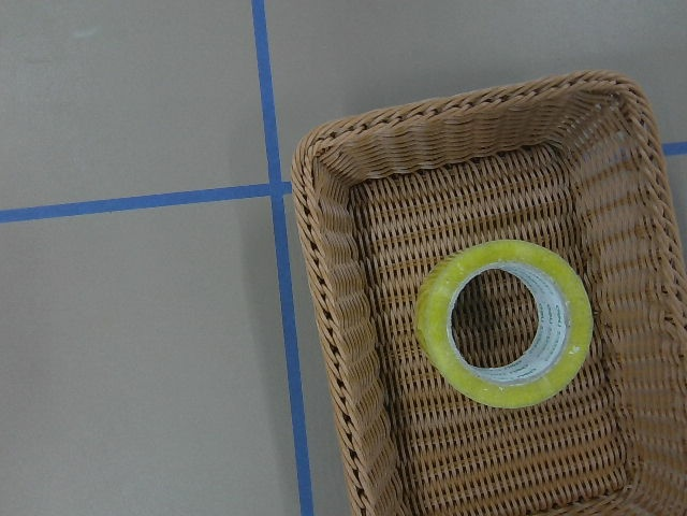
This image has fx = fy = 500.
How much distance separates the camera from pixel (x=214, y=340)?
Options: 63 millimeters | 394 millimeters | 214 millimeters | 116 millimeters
394 millimeters

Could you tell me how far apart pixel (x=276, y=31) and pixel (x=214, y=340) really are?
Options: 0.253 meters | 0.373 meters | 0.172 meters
0.253 meters

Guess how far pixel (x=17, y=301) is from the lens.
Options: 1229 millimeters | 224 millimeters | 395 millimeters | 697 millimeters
395 millimeters

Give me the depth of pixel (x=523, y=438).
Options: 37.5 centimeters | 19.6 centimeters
37.5 centimeters

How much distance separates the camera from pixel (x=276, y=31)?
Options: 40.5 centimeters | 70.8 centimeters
40.5 centimeters

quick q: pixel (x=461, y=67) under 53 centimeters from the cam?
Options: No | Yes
Yes

